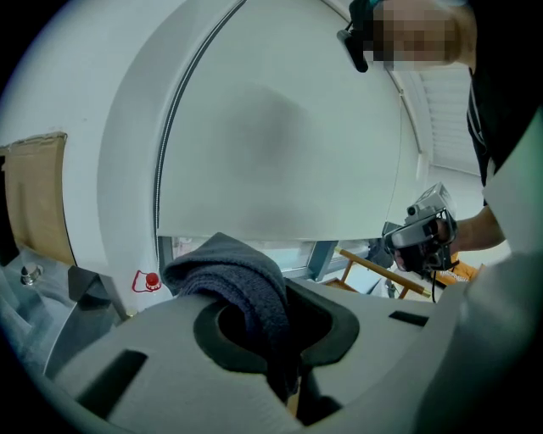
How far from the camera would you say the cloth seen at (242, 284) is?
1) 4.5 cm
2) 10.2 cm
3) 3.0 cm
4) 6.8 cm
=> 4
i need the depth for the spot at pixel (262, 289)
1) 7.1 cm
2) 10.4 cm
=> 1
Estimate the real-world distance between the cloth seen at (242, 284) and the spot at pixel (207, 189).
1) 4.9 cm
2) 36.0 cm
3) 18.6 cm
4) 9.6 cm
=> 2
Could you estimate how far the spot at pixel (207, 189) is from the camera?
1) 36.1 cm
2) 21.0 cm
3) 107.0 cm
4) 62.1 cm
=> 1
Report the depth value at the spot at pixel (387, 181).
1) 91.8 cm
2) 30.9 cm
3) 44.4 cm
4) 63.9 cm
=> 1
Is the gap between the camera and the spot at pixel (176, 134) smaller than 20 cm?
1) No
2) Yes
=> 1
